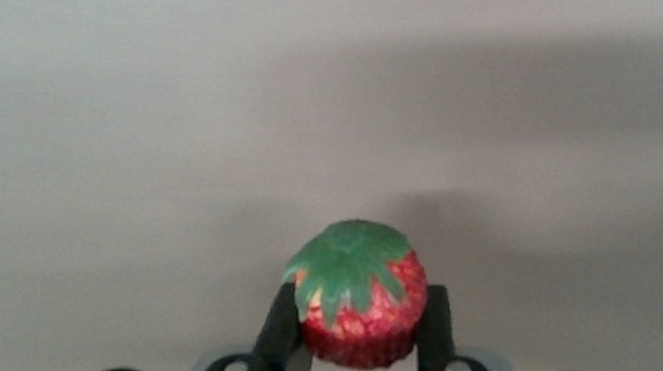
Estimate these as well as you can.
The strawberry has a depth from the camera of 5 inches.
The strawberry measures 1 inch across.
